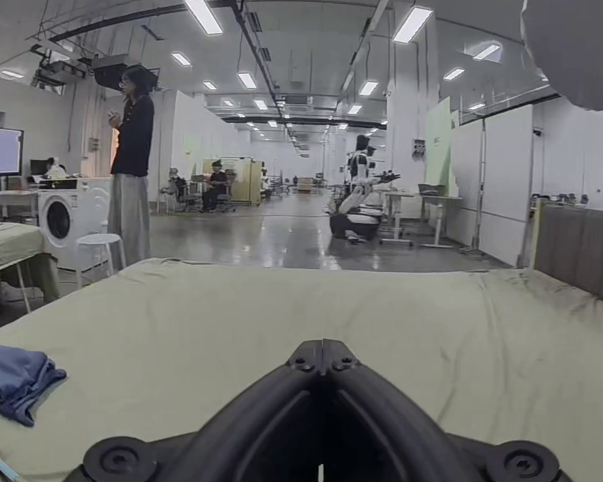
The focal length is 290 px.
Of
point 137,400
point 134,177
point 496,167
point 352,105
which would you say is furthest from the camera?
point 352,105

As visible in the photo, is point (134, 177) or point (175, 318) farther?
point (134, 177)

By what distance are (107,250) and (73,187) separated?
3.332 feet

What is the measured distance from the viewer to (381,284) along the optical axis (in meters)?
1.11

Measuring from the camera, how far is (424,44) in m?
5.43

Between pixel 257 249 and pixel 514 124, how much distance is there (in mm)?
3427

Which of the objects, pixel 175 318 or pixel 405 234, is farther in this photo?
pixel 405 234

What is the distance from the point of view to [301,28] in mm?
6512

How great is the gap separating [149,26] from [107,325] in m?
8.84

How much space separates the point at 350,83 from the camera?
784.2cm

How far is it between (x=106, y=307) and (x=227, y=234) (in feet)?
12.75

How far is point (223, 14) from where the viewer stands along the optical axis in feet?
18.18

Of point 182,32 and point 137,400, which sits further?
point 182,32

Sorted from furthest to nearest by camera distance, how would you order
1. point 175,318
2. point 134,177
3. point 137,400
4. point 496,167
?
point 496,167 → point 134,177 → point 175,318 → point 137,400

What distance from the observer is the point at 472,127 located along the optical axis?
11.164ft

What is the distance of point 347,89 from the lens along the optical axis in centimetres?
795.0

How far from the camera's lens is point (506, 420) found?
1.196ft

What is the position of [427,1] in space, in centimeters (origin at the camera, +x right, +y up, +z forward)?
(285.8, 550.4, 482.5)

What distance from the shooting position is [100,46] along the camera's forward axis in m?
5.26

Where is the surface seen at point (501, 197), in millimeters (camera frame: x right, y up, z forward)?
(2311, 471, 2849)

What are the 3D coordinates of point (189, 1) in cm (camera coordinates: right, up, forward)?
(-168.1, 335.1, 305.6)

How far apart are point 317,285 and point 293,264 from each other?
2.05m

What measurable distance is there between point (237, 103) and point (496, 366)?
903.3cm
